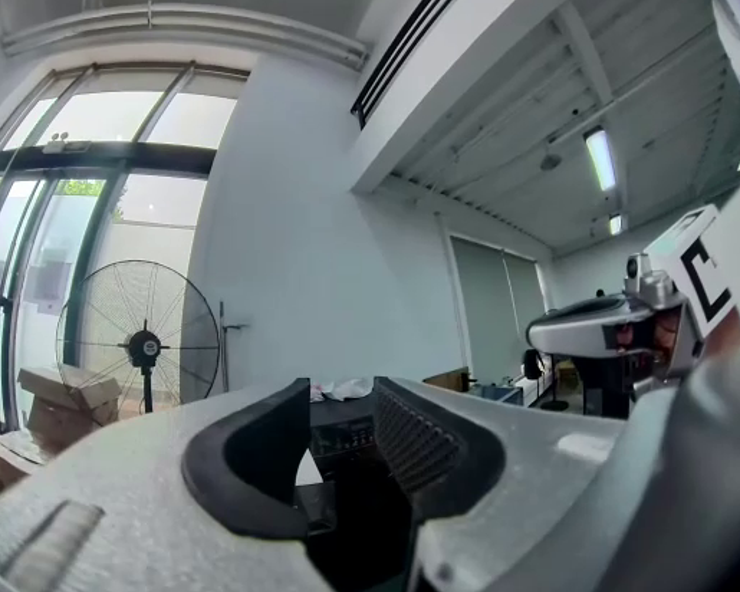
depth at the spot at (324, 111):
1.89 m.
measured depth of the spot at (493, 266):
3.06 m.
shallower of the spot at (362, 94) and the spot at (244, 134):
The spot at (244, 134).
